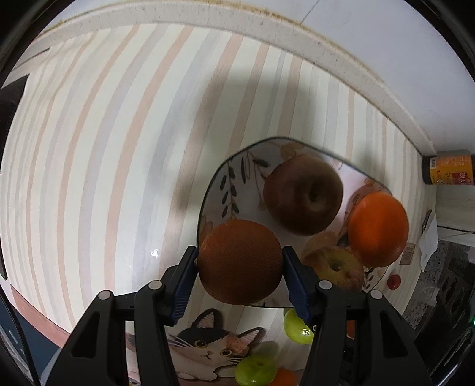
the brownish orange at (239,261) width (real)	0.05 metres
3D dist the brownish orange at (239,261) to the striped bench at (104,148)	0.17 metres
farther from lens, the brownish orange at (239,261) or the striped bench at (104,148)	The striped bench
